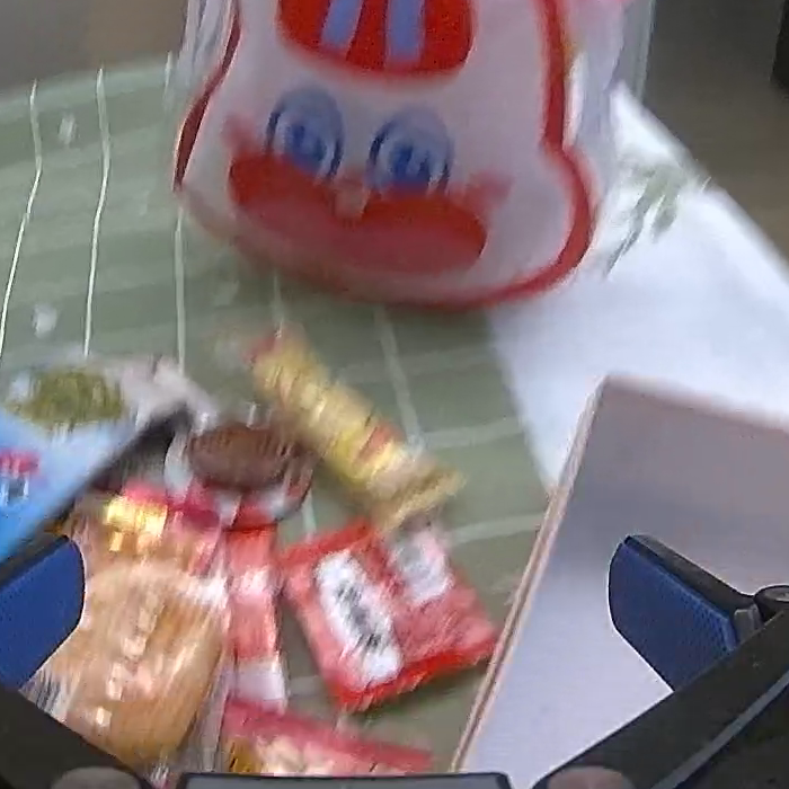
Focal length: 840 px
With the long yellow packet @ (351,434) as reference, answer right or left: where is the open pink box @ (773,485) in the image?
Right
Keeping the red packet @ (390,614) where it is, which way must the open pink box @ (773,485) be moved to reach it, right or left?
Left
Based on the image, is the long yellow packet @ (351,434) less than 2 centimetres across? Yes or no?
No
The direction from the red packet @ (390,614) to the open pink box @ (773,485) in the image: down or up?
Up
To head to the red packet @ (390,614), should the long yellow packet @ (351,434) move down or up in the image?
Down
